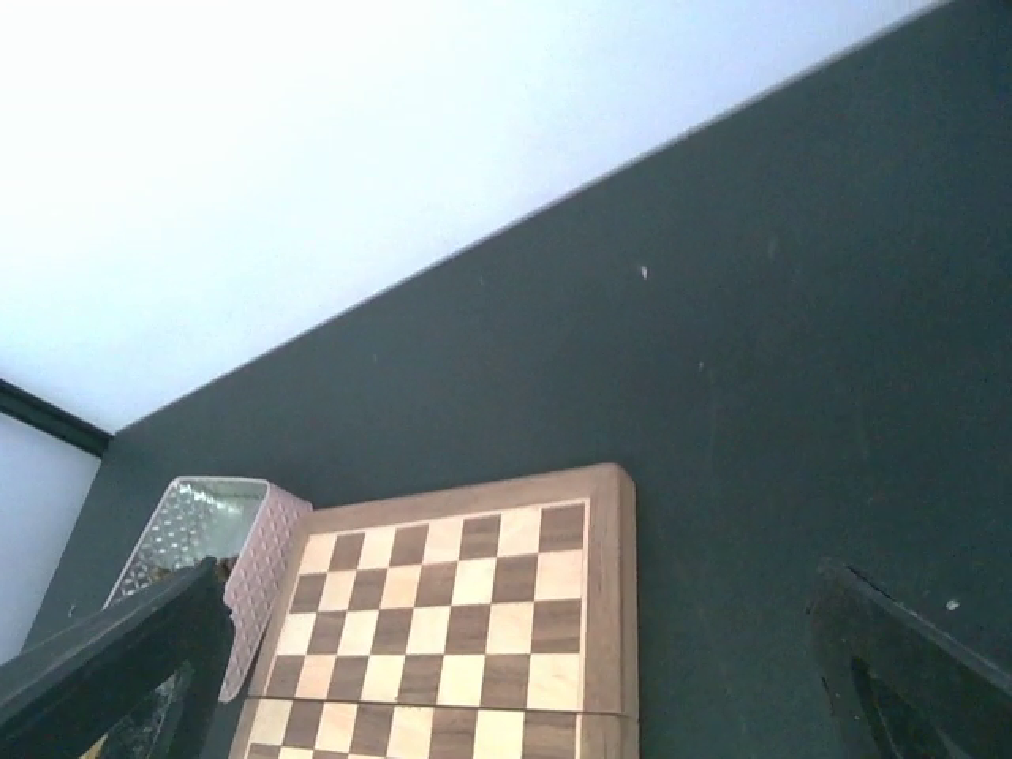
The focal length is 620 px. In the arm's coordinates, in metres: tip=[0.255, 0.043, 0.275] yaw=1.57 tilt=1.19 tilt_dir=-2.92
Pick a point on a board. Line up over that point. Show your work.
Board: pixel (460, 609)
Going straight down, the gripper lands: below the image
Gap right in the image ≈ -0.175 m
Gap up in the image ≈ 0.099 m
Image right, in the arm's axes = (cos(yaw), sin(yaw)) = (cos(1.57), sin(1.57)) = (0.001, 1.000)
Image up, in the arm's axes = (-sin(yaw), cos(yaw)) = (-1.000, 0.001)
Move = gap right × image right + gap up × image up = -0.175 × (0.001, 1.000) + 0.099 × (-1.000, 0.001) = (-0.099, -0.175) m
Target = tip + move = (0.255, 0.043) + (-0.099, -0.175) = (0.156, -0.132) m
Length of the move = √((-0.099)² + (-0.175)²) = 0.201 m
Lined up before the move (within 0.02 m)? 0.201 ≥ 0.02, so no
